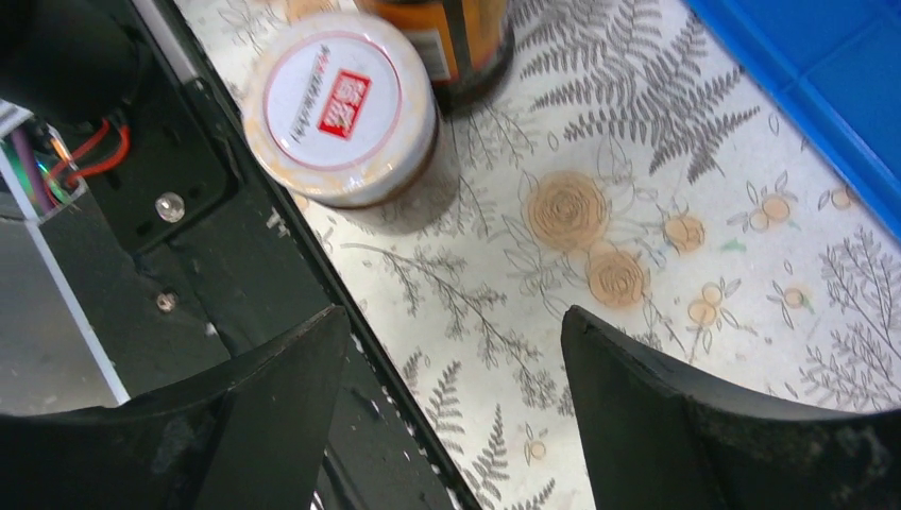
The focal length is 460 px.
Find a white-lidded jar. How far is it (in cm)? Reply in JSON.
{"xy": [342, 119], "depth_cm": 14.2}
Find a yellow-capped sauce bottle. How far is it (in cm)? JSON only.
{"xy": [458, 31], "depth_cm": 16.2}
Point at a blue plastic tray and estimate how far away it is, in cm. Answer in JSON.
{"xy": [817, 47], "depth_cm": 21.6}
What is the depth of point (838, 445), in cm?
4.4
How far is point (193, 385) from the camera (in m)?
0.086
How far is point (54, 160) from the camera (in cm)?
26.3
